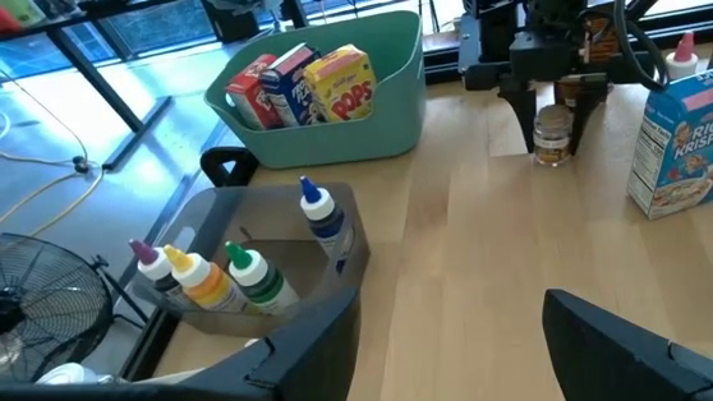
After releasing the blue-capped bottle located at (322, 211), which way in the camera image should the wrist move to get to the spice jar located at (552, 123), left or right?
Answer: Right
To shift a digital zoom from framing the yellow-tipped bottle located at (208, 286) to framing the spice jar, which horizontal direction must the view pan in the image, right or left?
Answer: Right
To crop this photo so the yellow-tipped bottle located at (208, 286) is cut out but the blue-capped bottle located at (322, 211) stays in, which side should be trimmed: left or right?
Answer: Left
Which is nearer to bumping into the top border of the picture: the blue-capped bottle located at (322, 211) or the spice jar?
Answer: The spice jar
